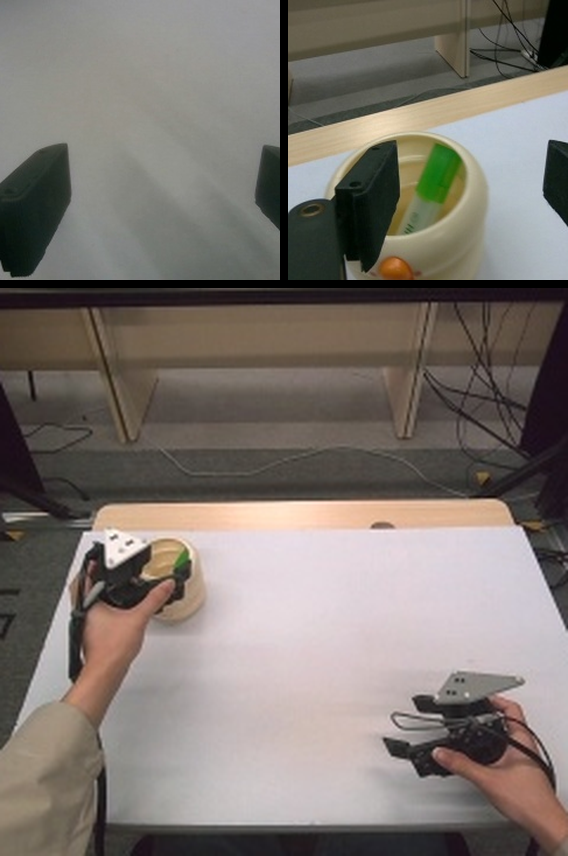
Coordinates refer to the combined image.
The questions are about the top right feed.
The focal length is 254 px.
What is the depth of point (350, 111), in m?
1.658
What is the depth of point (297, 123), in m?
1.586
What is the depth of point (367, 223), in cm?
7.0
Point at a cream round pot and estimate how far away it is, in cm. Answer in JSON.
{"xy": [461, 228], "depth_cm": 13.4}
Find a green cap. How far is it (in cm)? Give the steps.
Pixel: (437, 175)
Opposite edges: (427, 200), (449, 149)
Span in pixels = √((449 - 427)² + (200 - 149)²) = 56 px
True span ≈ 3.8 cm
Distance = focal length × true span / span in pixels = 254 × 3.8 / 56 = 17.2 cm
